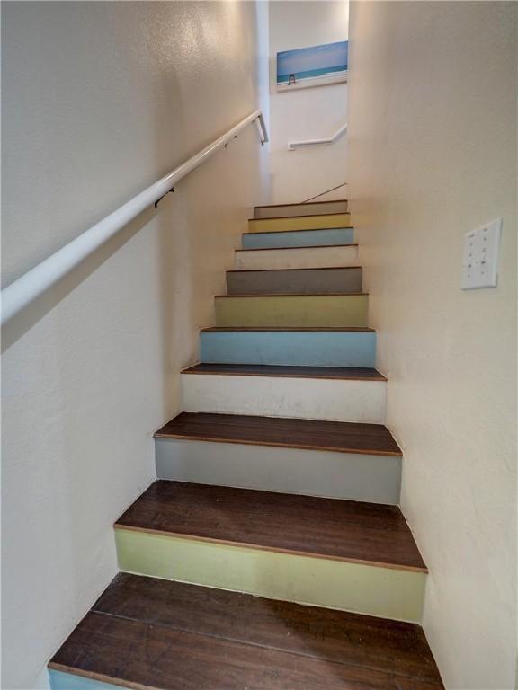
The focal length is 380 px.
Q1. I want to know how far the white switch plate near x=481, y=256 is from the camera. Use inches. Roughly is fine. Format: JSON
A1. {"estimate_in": 29}

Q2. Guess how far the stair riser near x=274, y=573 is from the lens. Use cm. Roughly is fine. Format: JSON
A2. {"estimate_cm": 104}

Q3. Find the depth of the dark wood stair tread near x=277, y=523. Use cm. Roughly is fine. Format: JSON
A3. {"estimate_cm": 112}

